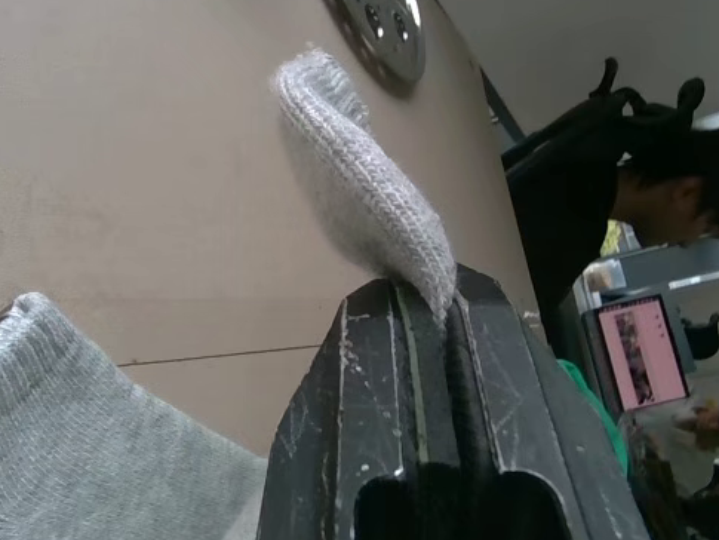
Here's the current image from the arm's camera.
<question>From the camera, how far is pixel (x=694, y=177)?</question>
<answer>Roughly 0.927 meters</answer>
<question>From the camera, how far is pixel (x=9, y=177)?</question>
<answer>Roughly 0.137 meters</answer>
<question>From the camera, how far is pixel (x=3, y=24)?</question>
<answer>Roughly 0.147 meters</answer>
